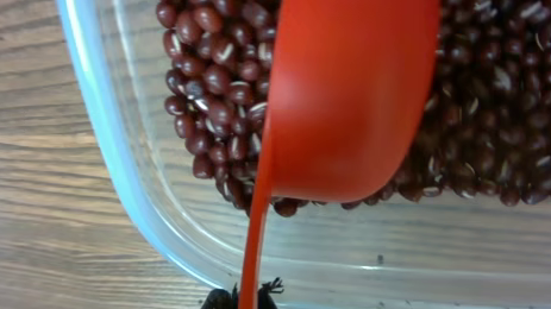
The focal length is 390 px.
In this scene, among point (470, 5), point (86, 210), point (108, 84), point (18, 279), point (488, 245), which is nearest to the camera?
point (108, 84)

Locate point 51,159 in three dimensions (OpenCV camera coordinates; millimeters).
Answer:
(-112, 3, 185)

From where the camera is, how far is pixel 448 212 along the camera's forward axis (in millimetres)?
165

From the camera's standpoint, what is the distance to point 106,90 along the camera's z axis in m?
0.082

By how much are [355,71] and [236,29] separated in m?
0.038

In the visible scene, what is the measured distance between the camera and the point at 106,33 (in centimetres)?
15.2

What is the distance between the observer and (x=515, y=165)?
11.4cm

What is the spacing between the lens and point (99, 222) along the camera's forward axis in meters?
0.199

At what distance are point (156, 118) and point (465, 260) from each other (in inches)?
5.90

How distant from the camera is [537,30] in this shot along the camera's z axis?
0.106 m

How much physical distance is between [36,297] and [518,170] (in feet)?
0.893

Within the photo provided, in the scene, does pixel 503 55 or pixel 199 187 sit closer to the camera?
pixel 503 55

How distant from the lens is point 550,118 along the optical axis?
11.0 cm

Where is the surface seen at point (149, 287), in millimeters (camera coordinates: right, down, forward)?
(-73, 76, 215)

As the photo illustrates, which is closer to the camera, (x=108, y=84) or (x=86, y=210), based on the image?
(x=108, y=84)

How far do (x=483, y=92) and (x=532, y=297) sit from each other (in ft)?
0.390

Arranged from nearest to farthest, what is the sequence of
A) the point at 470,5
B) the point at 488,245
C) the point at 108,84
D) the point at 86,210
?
1. the point at 108,84
2. the point at 470,5
3. the point at 488,245
4. the point at 86,210

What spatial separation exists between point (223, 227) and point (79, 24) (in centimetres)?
12.9

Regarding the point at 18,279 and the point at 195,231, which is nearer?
the point at 195,231

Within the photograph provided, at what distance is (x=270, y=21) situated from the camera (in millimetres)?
103

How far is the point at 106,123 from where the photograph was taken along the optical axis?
0.085 metres

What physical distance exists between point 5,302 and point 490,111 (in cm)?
30.1

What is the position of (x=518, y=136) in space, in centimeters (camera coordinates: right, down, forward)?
(6.7, -0.5, 11.2)
